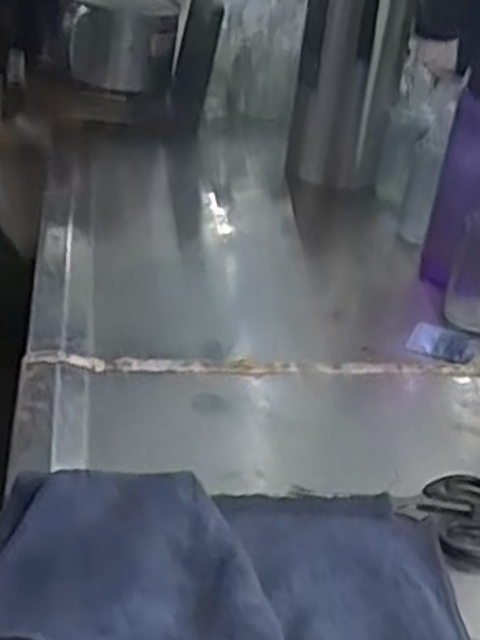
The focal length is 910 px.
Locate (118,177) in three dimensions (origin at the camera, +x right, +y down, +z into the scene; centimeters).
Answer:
(-11.4, -13.5, 88.8)

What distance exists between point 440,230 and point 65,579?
1.656ft

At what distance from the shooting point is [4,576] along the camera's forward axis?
45.4 centimetres

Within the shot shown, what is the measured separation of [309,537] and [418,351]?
0.255 meters

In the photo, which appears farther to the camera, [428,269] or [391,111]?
[391,111]

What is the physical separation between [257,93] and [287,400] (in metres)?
0.589

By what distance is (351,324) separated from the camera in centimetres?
86.1

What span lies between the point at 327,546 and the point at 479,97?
0.420 meters

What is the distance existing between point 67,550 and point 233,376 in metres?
0.237

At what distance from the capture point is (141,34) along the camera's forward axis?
3.373 feet

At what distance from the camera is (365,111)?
3.050 ft

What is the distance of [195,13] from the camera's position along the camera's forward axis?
1.038 metres

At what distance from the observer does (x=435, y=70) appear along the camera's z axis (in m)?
0.976

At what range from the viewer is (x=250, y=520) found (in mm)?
527

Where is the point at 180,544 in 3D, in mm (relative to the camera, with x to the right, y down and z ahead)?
(-28, 107, 436)

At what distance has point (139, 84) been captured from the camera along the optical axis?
1.071 meters

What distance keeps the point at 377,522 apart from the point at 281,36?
29.31 inches

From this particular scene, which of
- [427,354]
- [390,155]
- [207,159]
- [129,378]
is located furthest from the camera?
[207,159]

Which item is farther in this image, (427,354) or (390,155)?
(390,155)

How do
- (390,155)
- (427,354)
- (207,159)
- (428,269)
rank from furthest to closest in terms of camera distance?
1. (207,159)
2. (390,155)
3. (428,269)
4. (427,354)

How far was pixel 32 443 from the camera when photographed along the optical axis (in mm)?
559

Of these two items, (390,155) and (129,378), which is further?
(390,155)

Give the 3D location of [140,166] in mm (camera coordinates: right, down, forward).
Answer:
(-94, -146, 889)
